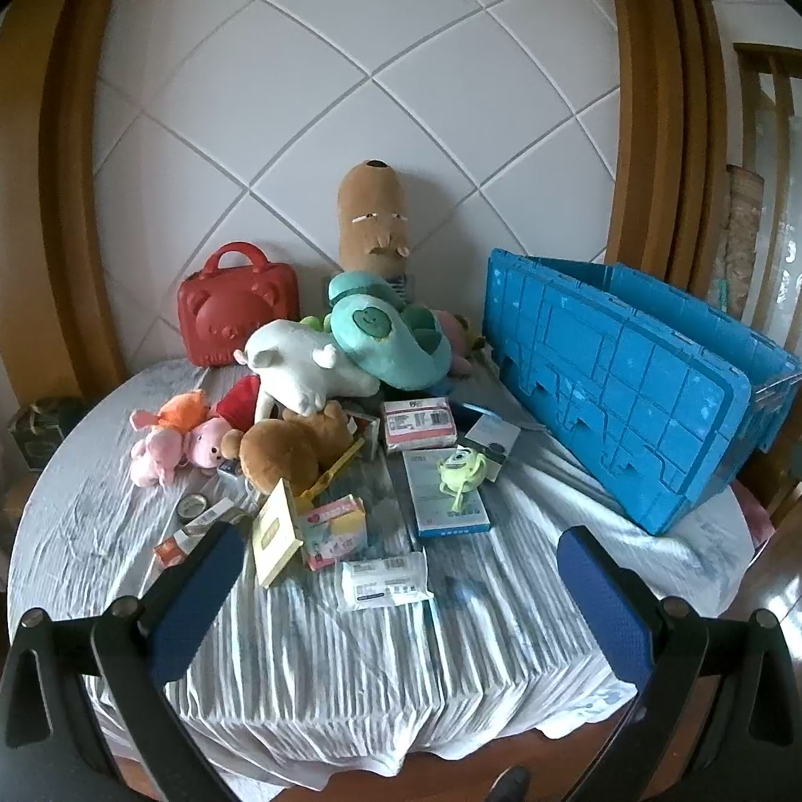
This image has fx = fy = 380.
the white packet vs the brown bear nearer = white packet
the pink plush at (x=164, y=451) vs the tall brown plush at (x=374, y=223) nearer = pink plush
the small green toy vs the red case nearer = small green toy
the pink-and-white box at (x=420, y=423) major axis length (centimetres) = 11.6
distance between the flat blue box at (x=448, y=512) and the small green toy at (x=463, y=472) (centimetres) = 5.9
proximity winner the flat blue box at (x=448, y=512) vs the pink-and-white box at (x=420, y=423) = flat blue box
